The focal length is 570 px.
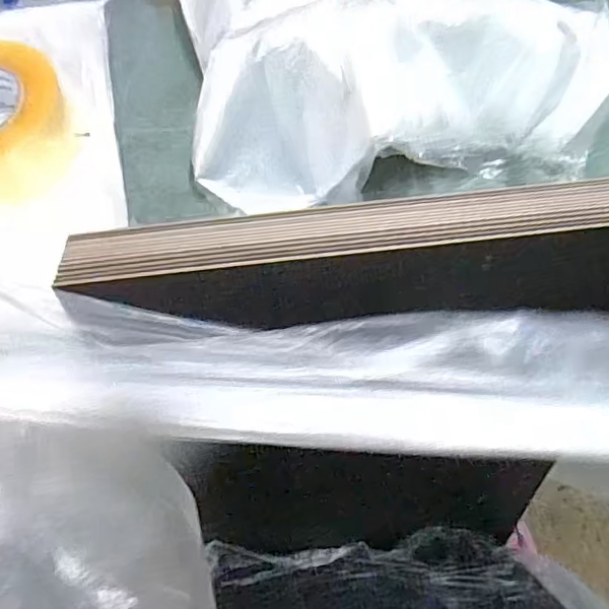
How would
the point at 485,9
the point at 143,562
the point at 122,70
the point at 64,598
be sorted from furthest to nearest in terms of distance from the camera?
the point at 122,70 → the point at 485,9 → the point at 143,562 → the point at 64,598

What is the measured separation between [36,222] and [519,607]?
0.434 metres

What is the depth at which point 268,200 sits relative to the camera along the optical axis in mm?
455

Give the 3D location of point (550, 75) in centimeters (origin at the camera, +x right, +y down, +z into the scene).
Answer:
(17.8, -16.6, 40.4)

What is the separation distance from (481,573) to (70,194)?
0.430 metres

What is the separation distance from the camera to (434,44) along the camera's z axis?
15.39 inches

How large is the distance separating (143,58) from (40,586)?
0.447 meters

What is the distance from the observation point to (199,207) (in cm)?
47.4

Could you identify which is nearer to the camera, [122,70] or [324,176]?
[324,176]

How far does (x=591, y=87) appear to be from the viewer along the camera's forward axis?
396mm

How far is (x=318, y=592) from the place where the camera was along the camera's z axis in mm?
427

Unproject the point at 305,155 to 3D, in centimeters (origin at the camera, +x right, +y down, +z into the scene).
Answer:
(0.1, -11.4, 43.1)

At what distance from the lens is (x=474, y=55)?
1.312 feet

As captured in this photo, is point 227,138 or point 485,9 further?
point 227,138

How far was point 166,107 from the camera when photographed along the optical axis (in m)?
0.514

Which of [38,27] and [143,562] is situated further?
[38,27]

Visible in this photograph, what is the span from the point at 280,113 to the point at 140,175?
0.140 metres

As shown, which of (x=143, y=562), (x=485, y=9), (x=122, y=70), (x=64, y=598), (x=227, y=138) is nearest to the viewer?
(x=64, y=598)

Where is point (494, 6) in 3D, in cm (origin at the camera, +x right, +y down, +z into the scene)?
(12.9, -20.3, 38.1)

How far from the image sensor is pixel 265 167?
0.442 m

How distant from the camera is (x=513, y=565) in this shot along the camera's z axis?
42.8 centimetres

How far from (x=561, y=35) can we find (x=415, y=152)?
0.412 feet

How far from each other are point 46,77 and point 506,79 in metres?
0.361
